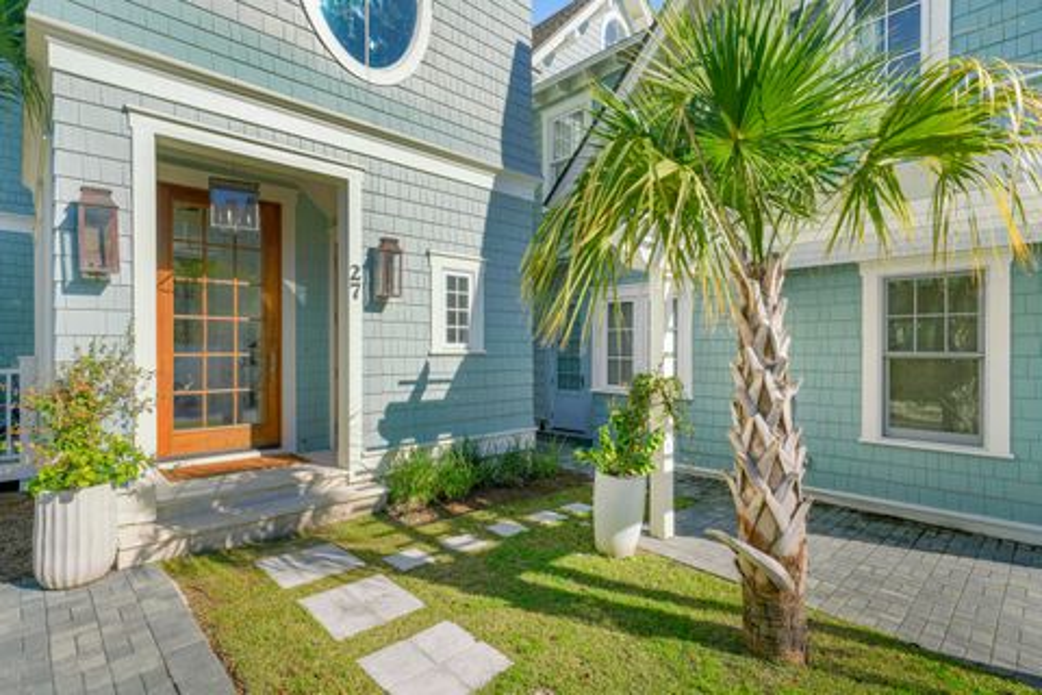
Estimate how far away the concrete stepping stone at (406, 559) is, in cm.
410.9
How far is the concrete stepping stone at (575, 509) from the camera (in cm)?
536.3
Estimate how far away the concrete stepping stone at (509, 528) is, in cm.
479.3
